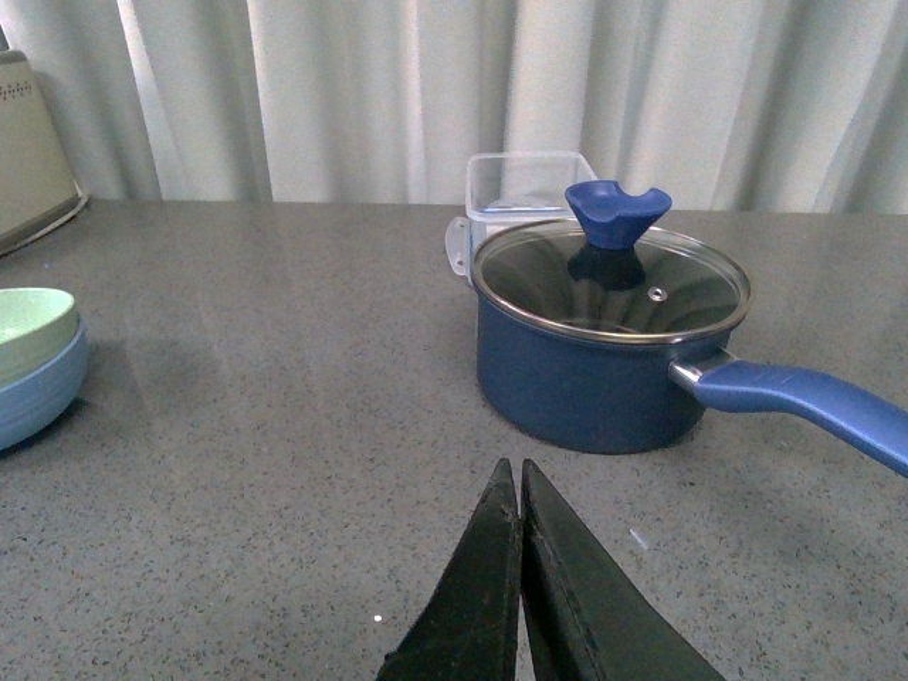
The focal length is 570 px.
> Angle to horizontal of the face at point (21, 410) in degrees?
76 deg
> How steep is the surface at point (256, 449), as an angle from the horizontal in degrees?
0 deg
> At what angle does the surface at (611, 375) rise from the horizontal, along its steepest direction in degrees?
87 deg
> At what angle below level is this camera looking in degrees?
32 deg
